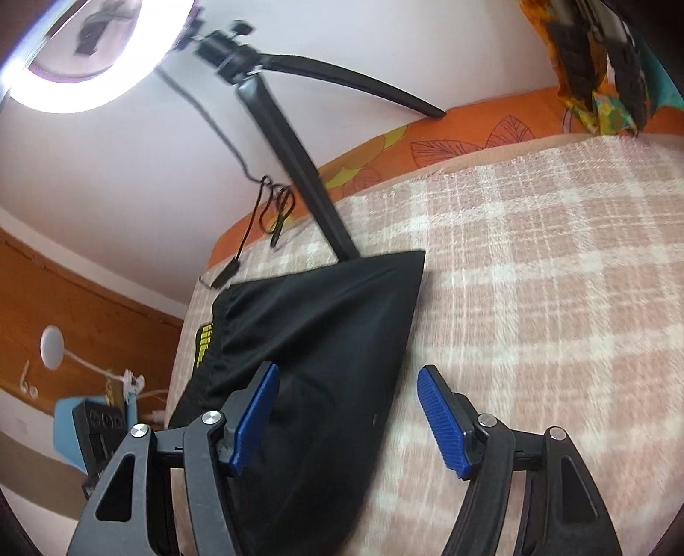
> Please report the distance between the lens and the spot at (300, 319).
6.9 in.
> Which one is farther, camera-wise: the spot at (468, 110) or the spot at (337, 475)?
The spot at (468, 110).
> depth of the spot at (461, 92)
6.6 in.
